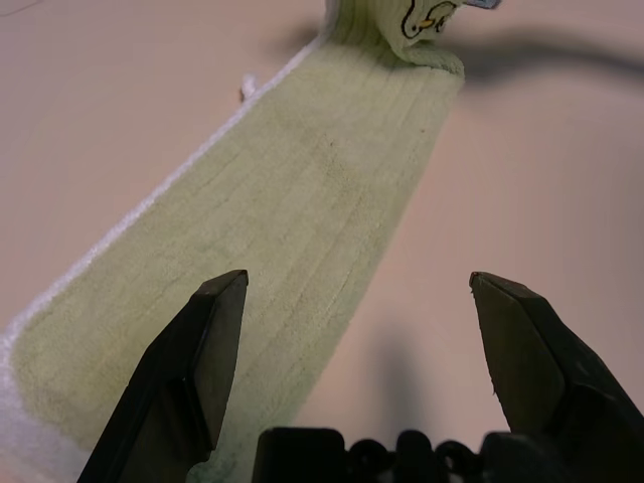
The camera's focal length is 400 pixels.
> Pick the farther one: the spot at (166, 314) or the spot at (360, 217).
The farther one is the spot at (360, 217).
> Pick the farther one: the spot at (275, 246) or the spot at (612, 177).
The farther one is the spot at (612, 177).
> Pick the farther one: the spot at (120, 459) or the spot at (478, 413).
The farther one is the spot at (478, 413).
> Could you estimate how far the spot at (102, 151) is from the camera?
Estimated at 22.6 cm.
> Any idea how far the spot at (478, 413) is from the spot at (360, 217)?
Estimated: 10.6 cm.
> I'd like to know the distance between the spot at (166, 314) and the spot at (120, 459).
About 11.3 cm.
